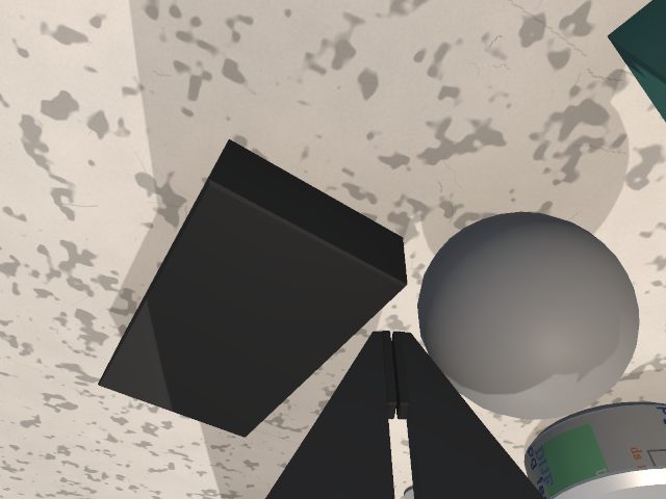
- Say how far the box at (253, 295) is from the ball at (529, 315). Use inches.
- 3.0 inches.
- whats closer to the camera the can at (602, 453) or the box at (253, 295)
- The box.
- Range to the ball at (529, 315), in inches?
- 4.2 inches.
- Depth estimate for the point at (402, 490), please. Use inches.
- 10.6 inches.
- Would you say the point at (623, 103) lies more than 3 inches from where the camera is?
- Yep.
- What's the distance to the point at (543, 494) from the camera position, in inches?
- 8.1 inches.
